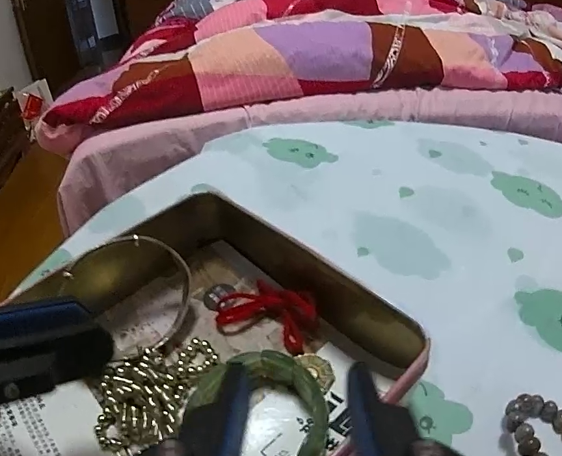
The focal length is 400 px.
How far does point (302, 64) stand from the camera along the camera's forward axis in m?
0.800

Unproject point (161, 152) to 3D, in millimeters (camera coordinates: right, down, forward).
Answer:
(-241, -157, 775)

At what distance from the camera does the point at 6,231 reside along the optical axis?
55.56 inches

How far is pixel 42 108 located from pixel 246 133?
284.3cm

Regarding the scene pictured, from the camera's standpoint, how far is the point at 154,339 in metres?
0.193

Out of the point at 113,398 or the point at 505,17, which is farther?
the point at 505,17

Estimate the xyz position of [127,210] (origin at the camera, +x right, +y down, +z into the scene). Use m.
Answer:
(-0.114, -0.015, 0.282)

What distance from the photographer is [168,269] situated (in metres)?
0.228

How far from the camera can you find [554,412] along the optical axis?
0.454 feet

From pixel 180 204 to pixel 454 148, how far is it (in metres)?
0.237

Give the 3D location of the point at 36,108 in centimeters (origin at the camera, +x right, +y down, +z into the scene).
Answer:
(-174.9, -90.9, 239.9)

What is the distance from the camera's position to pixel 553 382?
0.154 m

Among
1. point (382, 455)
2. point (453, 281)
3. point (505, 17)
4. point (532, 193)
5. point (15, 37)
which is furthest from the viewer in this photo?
point (15, 37)

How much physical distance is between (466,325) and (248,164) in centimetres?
20.1

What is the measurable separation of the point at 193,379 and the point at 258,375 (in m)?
0.031

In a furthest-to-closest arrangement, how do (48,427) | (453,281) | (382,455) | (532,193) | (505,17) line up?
(505,17)
(532,193)
(453,281)
(48,427)
(382,455)

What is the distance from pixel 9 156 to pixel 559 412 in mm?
2327

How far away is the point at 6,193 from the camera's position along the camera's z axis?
1658mm

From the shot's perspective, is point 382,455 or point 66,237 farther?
point 66,237

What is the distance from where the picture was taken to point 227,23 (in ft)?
3.173

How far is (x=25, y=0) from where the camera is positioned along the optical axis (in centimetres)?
234.2

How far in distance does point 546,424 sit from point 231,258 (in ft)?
0.628

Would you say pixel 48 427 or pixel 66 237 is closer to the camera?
pixel 48 427
